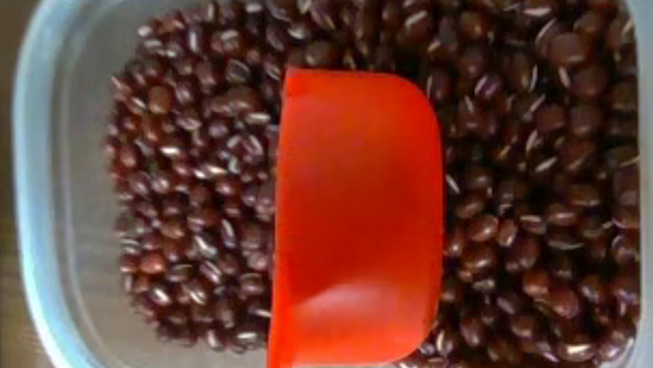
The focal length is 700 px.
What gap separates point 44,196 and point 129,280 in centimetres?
3.3

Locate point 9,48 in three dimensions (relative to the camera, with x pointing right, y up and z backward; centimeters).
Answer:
(-14.5, 6.2, -31.1)

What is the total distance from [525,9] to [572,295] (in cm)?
5.6

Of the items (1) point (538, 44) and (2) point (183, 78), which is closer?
(1) point (538, 44)

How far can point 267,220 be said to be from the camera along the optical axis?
0.17 metres

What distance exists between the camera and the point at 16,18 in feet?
1.01

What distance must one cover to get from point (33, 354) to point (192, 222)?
172 millimetres

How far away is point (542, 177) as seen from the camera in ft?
0.46

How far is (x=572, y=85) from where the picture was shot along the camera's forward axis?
0.447ft

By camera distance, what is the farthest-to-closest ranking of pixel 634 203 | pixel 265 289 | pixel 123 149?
1. pixel 123 149
2. pixel 265 289
3. pixel 634 203

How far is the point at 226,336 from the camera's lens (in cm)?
17.9

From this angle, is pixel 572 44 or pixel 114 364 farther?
pixel 114 364

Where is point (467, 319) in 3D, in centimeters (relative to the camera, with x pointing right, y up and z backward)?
(2.9, -2.8, -14.8)

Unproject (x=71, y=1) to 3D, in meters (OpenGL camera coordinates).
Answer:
(-0.064, 0.046, -0.171)

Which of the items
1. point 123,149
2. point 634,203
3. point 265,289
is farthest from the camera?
point 123,149

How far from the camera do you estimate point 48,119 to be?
0.604 ft

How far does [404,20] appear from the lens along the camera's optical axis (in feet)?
0.51

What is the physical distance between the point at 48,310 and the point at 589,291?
0.13 m

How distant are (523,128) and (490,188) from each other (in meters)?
0.01

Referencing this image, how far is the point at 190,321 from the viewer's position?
18.4 cm

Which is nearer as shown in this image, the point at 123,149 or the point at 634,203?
the point at 634,203

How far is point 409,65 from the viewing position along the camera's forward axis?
15.5 centimetres

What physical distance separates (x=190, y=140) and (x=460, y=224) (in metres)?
0.08
